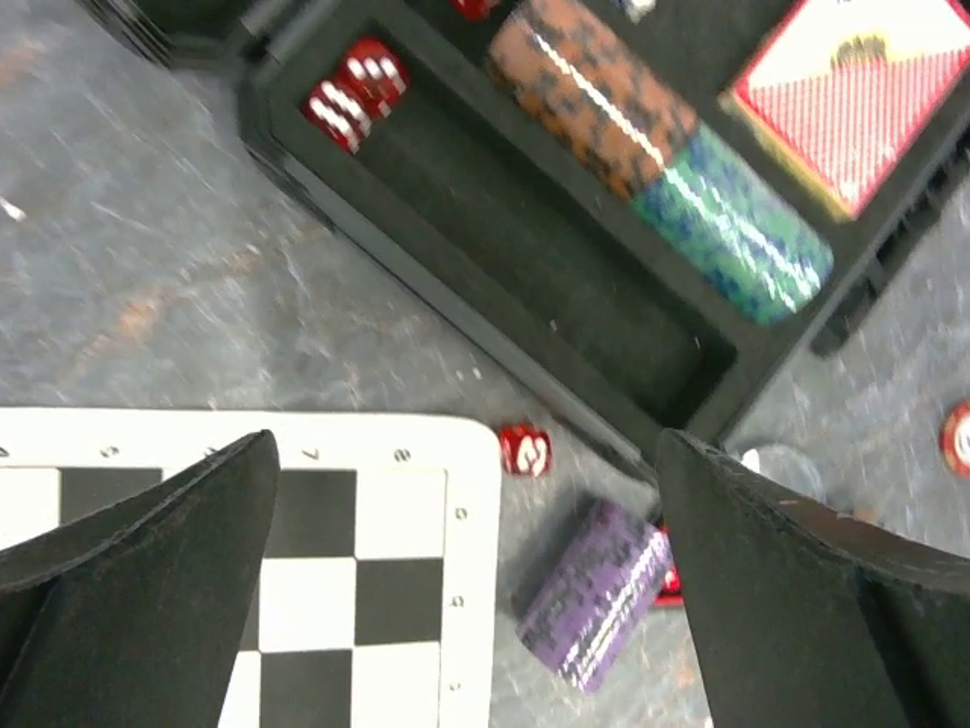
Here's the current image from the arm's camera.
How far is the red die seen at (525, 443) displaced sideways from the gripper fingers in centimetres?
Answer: 2 to the right
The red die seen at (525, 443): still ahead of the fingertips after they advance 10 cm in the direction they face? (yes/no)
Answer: No
